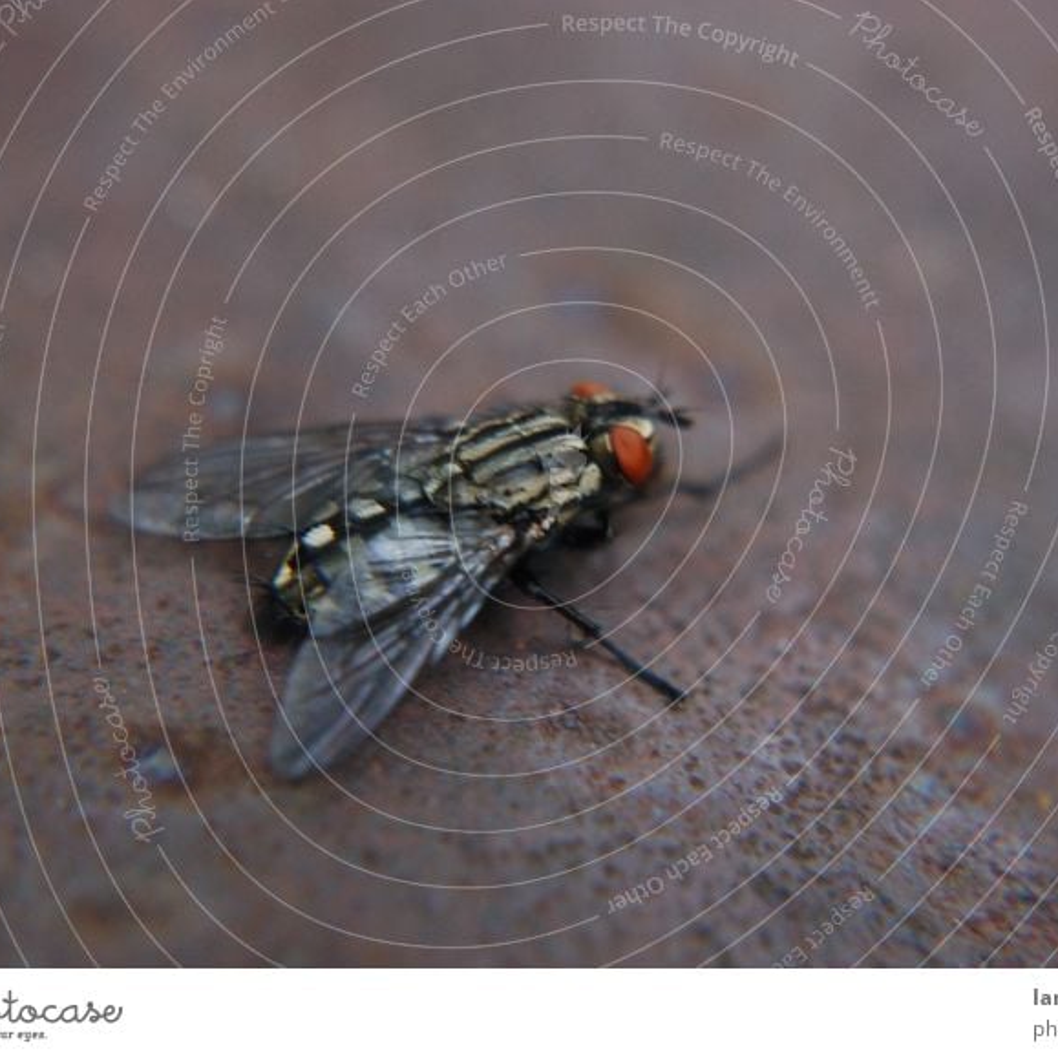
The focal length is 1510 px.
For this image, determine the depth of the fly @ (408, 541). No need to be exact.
Depth: 4 centimetres.
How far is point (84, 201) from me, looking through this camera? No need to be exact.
That's 4 centimetres.
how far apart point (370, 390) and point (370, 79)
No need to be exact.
My estimate is 1 centimetre.
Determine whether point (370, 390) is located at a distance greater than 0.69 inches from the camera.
yep
